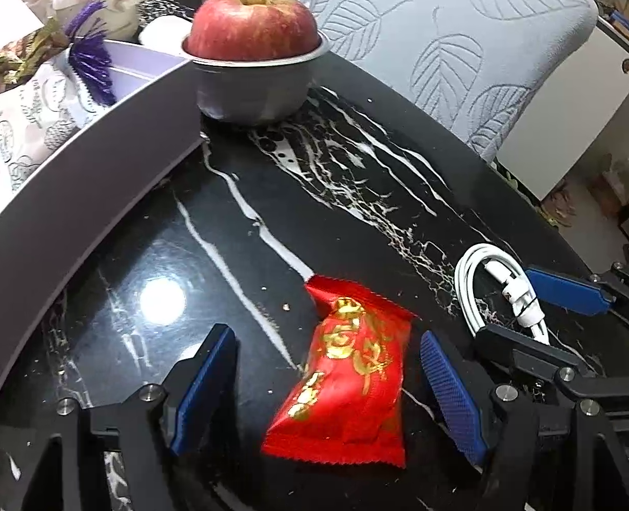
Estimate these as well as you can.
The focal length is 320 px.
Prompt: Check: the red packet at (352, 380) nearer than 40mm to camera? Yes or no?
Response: no

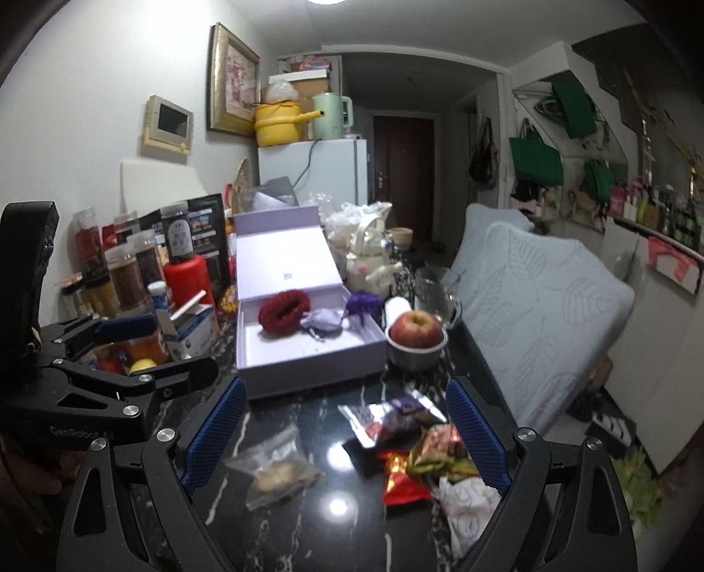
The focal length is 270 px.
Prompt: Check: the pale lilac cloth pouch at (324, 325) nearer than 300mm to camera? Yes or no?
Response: no

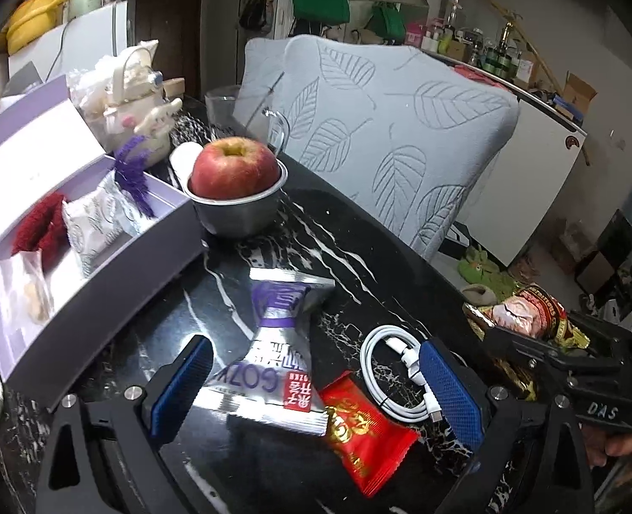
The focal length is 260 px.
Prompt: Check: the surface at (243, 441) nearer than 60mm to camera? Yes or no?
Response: no

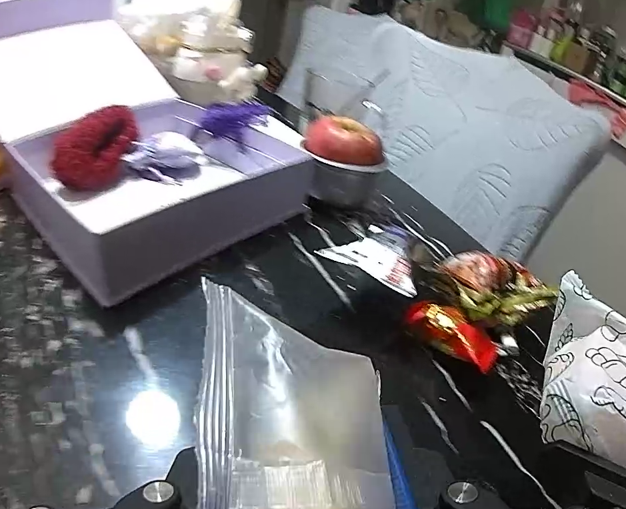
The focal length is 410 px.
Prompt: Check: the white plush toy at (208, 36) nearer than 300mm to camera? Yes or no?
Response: no

